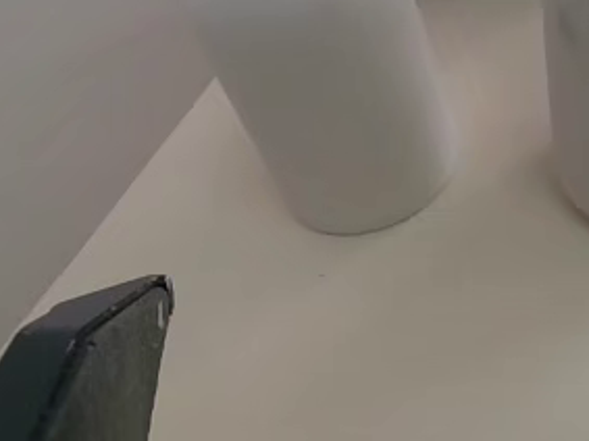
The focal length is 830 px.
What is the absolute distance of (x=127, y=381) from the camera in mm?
87

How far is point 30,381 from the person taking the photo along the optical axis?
0.234ft

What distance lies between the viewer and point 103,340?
0.080 m

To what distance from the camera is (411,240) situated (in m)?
0.310

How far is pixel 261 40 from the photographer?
26.4 cm

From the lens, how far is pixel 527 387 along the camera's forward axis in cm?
24.7

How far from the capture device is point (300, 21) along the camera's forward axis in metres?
0.260

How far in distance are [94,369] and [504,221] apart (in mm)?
242

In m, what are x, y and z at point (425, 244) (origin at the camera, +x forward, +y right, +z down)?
(0.306, 0.049, 0.010)

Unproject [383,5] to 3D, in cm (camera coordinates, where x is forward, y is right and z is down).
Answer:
(26.9, 3.0, -7.0)

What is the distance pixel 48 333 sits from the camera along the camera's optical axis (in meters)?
0.078

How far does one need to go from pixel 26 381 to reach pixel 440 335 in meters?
0.217

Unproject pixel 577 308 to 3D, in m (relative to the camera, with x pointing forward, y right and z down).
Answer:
(0.260, 0.092, 0.029)

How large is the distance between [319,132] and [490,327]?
0.089 m

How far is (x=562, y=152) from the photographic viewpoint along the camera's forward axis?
0.874 feet
